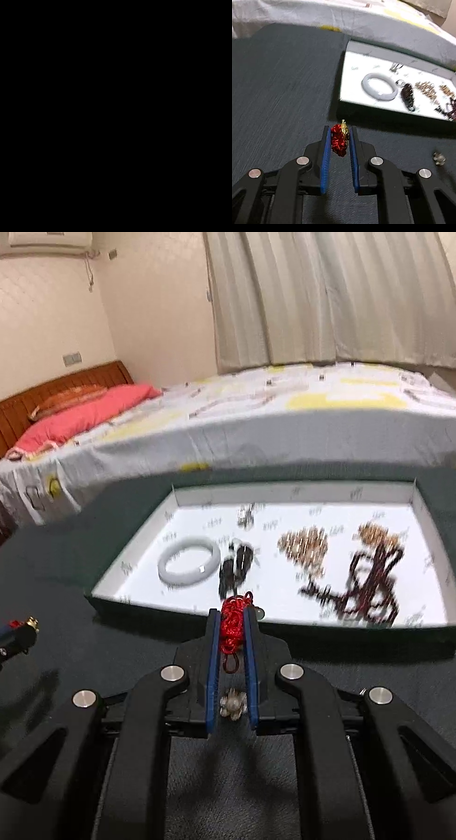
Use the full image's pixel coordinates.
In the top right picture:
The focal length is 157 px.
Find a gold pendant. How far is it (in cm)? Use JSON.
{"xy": [339, 141], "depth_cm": 11.3}
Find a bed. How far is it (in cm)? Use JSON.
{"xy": [315, 5], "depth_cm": 51.3}
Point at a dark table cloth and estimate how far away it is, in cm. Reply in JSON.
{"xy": [252, 94], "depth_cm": 21.9}
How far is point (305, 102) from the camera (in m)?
0.230
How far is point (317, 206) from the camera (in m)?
0.126
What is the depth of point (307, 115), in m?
0.211
